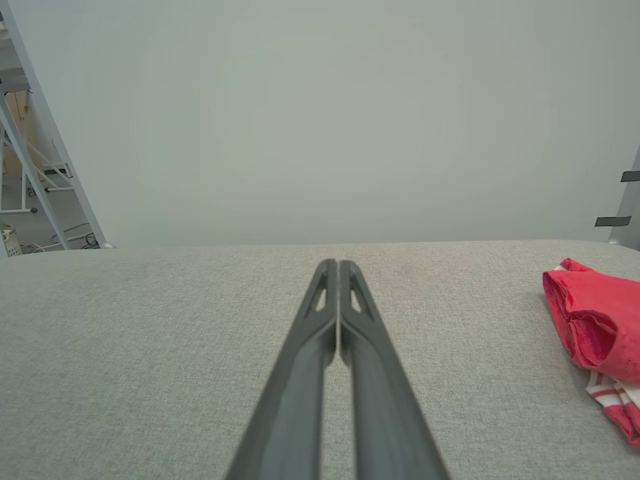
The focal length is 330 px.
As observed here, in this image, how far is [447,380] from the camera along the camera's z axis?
24.8cm

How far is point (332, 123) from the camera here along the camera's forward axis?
620mm

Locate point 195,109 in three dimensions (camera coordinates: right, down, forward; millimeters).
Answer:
(-248, -260, 651)

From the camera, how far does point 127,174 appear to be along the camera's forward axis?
75.2 cm

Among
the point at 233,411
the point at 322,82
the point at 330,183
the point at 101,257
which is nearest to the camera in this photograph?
the point at 233,411

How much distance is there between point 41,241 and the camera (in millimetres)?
1633

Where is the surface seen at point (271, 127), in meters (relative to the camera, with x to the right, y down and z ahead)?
(-0.095, -0.220, 0.643)

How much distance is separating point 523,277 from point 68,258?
662 mm

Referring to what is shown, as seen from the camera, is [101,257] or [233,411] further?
[101,257]

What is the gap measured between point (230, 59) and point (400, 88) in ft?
1.027

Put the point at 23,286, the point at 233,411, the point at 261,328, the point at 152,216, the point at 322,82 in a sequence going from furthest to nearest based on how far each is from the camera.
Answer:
the point at 152,216 → the point at 322,82 → the point at 23,286 → the point at 261,328 → the point at 233,411

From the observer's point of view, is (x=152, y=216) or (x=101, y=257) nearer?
(x=101, y=257)

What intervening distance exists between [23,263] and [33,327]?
10.21 inches

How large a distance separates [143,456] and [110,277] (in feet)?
0.951

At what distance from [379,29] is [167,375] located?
577 mm

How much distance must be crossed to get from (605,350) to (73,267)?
2.070 ft

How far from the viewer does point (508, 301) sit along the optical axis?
0.325 m

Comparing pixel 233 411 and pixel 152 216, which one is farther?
pixel 152 216

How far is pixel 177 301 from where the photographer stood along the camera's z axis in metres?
0.374

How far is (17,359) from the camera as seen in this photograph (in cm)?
31.3

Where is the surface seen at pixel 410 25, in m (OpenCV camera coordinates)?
(0.147, -0.351, 0.524)

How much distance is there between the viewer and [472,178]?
0.626m

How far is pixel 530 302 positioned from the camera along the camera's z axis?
0.321m
